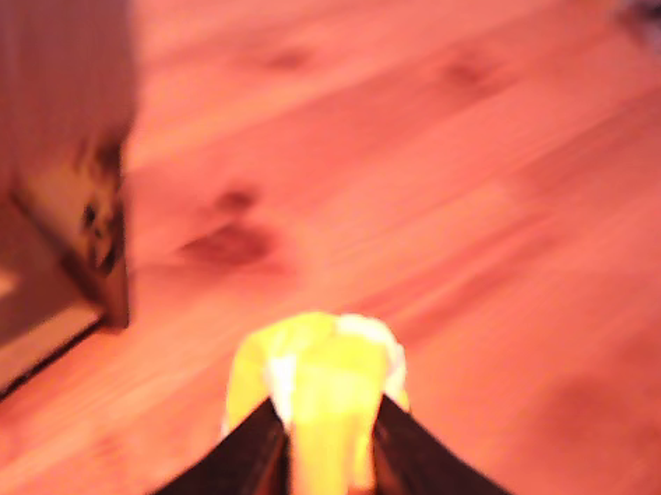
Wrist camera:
Input: For this image, determine the depth of the footbag at [323, 374].
Output: Its depth is about 0.103 m.
Input: Find the distance between the wooden table at [506, 271] and the camera.
Output: About 0.288 m from the camera.
Input: I need to know if the spot at pixel [369, 230] is closer than 0.4 m to the camera. (yes/no)
Output: yes
Input: Please report the distance between the lens and the spot at pixel [459, 151].
Output: The depth is 0.326 m.
Input: Tell me the distance from the viewpoint to the spot at pixel [608, 406].
Output: Looks like 0.261 m.
Input: What distance separates the spot at pixel [111, 471] from the camera?
Output: About 0.200 m from the camera.
Input: Between the spot at pixel [148, 323] and the spot at pixel [34, 84], which is nearer the lens?
Output: The spot at pixel [34, 84] is nearer the lens.
